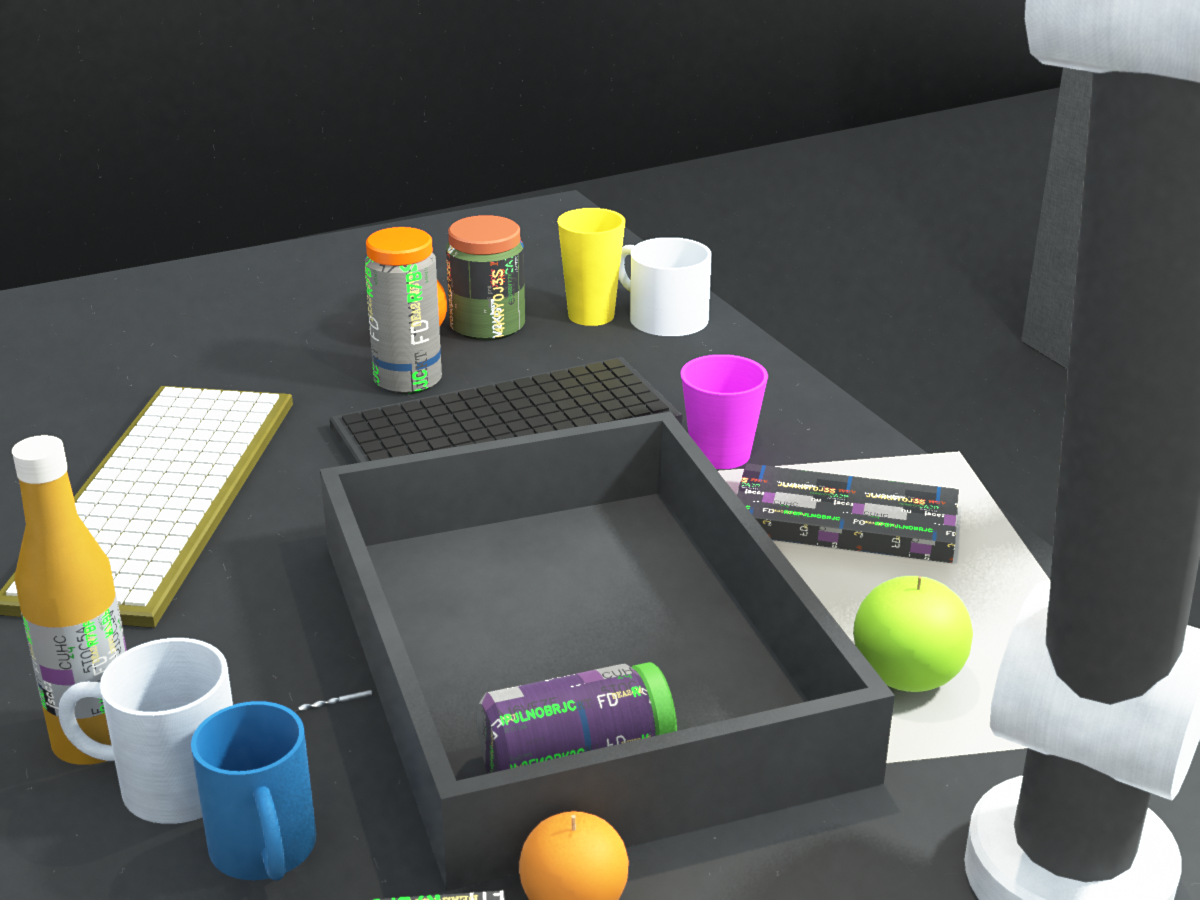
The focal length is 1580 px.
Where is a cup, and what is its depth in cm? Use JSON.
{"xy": [723, 413], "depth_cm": 136.9}
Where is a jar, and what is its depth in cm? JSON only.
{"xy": [485, 277], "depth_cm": 158.8}
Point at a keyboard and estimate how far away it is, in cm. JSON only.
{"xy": [169, 490], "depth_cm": 134.1}
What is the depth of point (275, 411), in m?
1.468
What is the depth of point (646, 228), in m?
3.569
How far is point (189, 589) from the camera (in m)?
1.245
